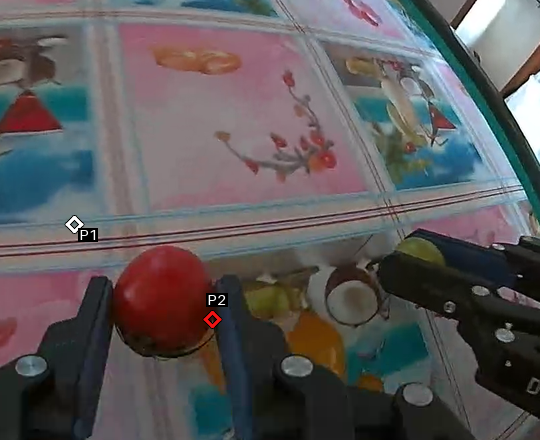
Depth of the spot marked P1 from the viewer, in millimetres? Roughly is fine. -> 147 millimeters
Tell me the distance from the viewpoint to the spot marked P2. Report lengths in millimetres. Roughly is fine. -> 113 millimeters
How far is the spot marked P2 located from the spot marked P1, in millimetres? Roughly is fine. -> 74 millimeters
